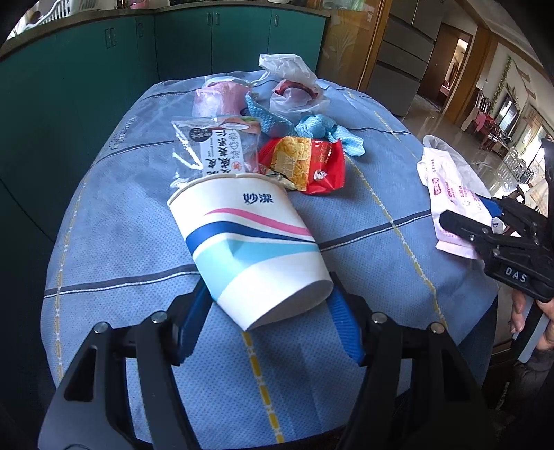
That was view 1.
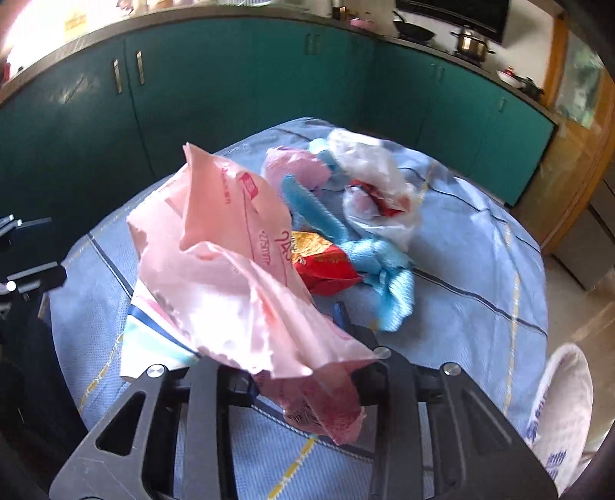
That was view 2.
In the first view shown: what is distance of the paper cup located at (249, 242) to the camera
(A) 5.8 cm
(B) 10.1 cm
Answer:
B
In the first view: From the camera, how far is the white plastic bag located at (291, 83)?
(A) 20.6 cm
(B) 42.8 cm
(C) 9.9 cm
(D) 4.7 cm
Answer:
A
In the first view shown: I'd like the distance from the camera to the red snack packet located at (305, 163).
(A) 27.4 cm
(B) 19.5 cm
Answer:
B
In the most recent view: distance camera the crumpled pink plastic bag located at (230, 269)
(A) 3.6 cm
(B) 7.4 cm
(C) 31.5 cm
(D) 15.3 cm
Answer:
B
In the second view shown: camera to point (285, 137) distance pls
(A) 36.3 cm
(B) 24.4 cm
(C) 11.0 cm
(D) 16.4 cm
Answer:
A
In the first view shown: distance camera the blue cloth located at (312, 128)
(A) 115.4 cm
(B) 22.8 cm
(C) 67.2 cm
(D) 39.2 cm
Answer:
B
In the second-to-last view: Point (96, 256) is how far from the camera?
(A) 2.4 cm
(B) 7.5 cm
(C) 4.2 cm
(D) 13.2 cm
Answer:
D
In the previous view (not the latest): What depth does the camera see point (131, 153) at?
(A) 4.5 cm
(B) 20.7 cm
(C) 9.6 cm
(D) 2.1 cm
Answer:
B
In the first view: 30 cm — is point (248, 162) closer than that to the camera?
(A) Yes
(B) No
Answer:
A
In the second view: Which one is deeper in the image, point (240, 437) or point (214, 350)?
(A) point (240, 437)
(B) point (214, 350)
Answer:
A
